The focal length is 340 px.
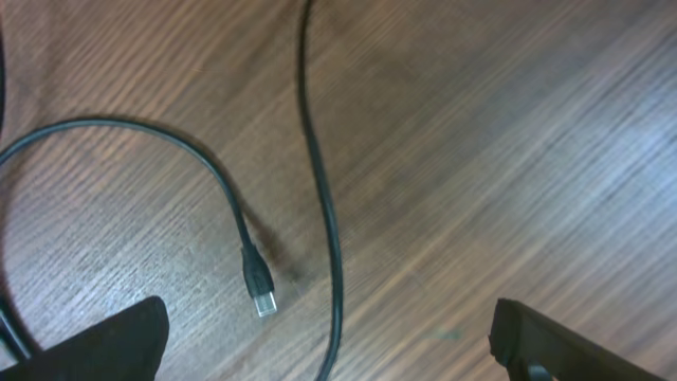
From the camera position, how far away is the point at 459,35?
0.140 m

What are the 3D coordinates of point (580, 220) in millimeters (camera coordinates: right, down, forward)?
(107, 14, 149)

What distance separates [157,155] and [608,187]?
0.196 meters

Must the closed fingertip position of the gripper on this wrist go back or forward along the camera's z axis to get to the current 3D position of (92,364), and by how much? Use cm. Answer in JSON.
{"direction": "back", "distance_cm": 2.9}

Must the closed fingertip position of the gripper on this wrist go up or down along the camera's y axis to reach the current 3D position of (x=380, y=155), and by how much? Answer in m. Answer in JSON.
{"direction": "up", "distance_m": 0.050}

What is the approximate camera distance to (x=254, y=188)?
149 millimetres

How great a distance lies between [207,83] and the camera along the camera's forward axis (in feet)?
0.471

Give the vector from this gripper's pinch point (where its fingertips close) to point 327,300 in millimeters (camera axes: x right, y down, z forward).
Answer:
(-3, 15, 59)

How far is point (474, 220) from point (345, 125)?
7.0 cm

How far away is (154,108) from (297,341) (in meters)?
0.120

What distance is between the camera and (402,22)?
0.459 ft

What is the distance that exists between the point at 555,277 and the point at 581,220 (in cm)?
2.8

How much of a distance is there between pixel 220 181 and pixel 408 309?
101mm

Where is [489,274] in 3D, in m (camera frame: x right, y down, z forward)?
(0.068, 0.038, 0.152)

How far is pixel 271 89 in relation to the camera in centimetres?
14.4

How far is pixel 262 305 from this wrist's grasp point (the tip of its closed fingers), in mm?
65

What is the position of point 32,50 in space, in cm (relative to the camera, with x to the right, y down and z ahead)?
(-12.7, -5.8, 14.3)

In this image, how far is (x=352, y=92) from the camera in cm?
14.3

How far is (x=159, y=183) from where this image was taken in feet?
0.488

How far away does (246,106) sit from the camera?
0.145 m

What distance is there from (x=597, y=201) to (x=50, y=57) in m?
0.242

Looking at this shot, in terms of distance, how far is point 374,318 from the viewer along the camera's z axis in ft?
0.507
